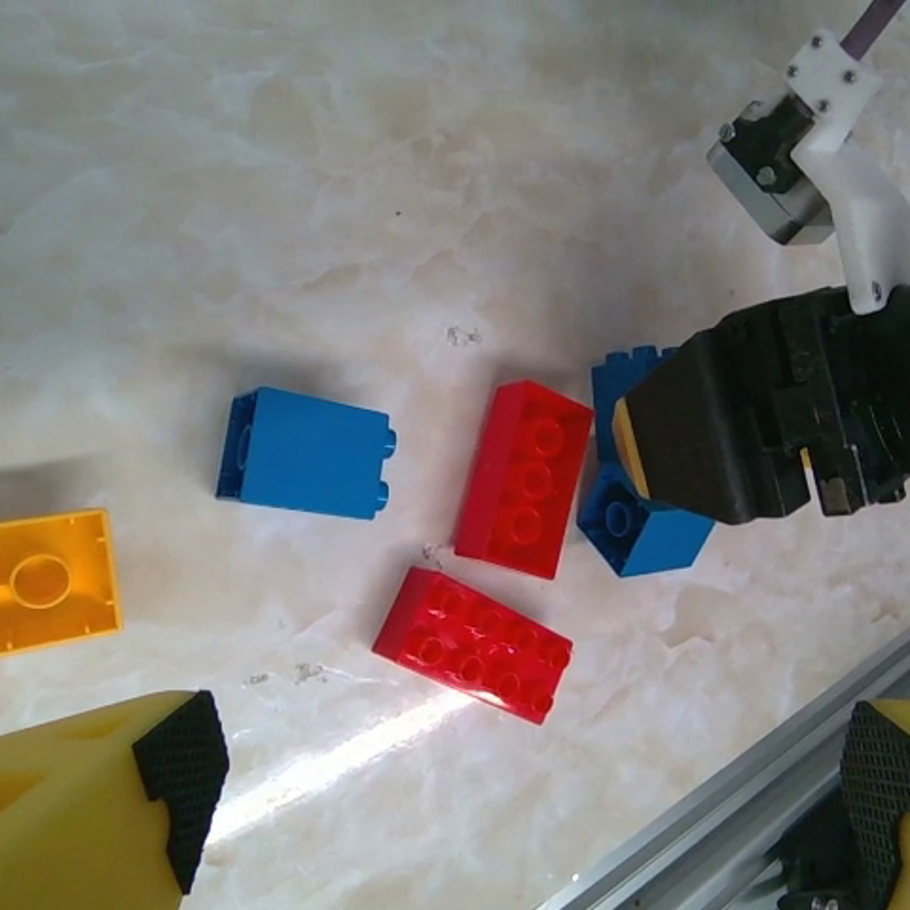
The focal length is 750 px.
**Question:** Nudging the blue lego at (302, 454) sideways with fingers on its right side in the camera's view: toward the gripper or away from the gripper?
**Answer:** Away from the gripper.

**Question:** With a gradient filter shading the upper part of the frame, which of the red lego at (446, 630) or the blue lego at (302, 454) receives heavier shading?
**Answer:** The blue lego.

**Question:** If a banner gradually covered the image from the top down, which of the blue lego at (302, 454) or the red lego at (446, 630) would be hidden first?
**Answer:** The blue lego.

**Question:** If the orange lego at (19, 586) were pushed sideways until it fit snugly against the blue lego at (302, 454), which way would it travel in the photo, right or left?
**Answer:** Right.

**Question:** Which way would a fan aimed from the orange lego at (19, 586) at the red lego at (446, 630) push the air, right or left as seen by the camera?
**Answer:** Right.

